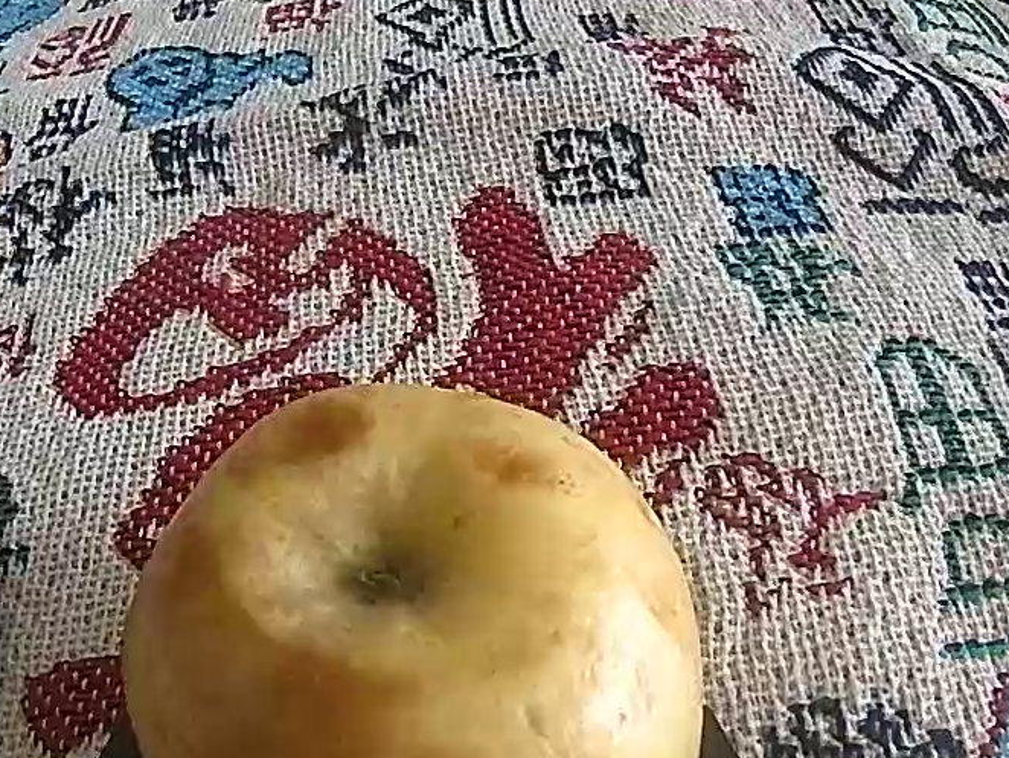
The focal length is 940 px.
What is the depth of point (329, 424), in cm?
9.8
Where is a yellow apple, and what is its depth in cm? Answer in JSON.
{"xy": [412, 680], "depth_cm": 8.0}
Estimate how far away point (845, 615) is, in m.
0.13
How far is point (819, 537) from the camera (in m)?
0.14
